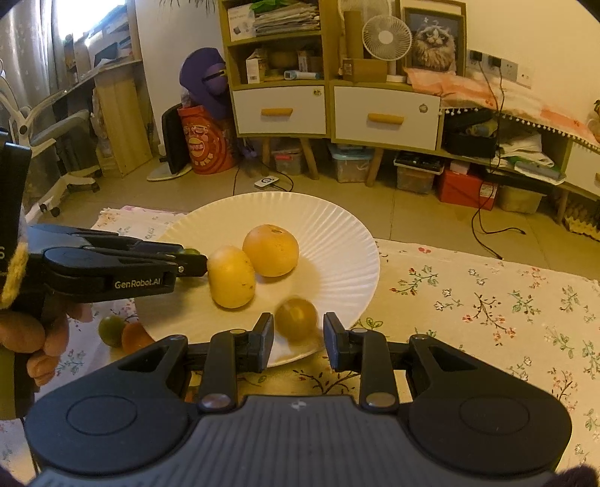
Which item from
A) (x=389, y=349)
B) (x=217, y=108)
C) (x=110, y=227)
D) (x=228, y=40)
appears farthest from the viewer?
(x=217, y=108)

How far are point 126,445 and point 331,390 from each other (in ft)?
0.520

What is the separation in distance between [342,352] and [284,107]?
1.003 m

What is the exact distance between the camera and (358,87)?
0.786m

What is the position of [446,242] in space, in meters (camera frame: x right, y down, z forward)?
(0.459, -0.036, 0.777)

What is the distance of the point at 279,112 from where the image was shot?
3.050ft

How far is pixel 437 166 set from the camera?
88.3 cm

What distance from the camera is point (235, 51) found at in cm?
85.1

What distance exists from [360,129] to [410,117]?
0.598ft

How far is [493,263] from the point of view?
254mm

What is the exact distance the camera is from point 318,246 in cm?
26.8

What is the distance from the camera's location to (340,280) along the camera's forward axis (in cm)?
22.7

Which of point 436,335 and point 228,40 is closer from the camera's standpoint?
point 436,335

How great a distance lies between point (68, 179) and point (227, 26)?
140.0 cm

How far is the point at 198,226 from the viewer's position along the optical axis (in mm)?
285

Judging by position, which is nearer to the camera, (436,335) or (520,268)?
(436,335)

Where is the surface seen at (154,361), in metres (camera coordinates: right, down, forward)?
(-0.046, 0.034, 0.076)

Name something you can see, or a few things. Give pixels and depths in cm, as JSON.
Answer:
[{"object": "brownish-yellow fruit", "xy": [297, 319], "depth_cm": 13.5}, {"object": "flowered cloth", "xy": [488, 300], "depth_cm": 21.7}, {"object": "white plate", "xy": [338, 240], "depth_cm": 26.0}]
